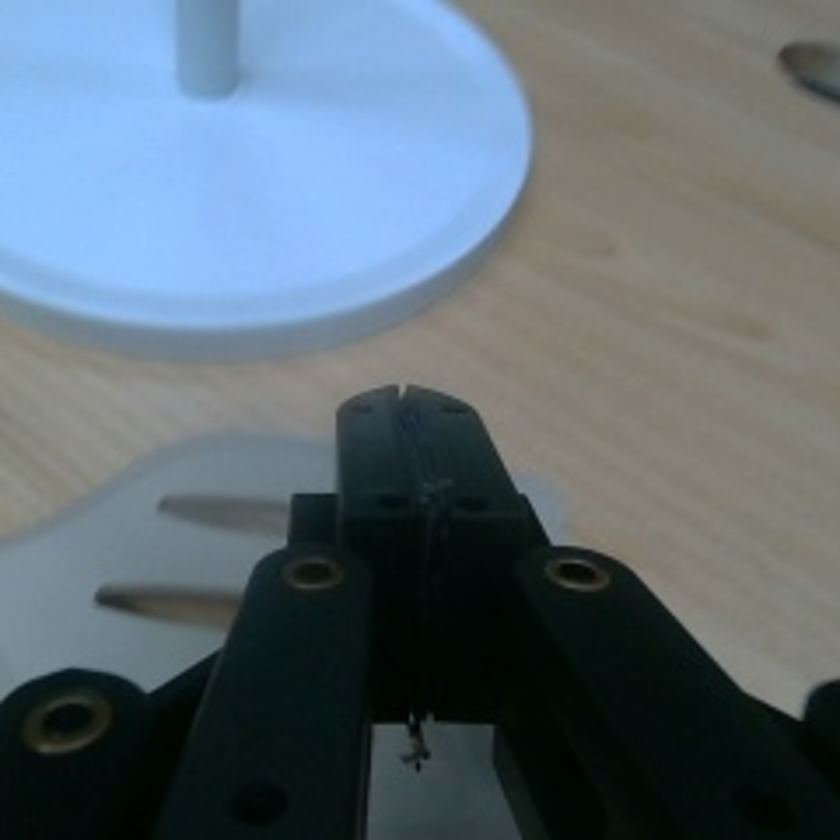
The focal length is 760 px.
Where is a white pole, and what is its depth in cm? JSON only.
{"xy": [197, 75], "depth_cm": 23.8}
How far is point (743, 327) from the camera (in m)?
0.222
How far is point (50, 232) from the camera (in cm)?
20.5
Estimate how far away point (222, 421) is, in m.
0.186
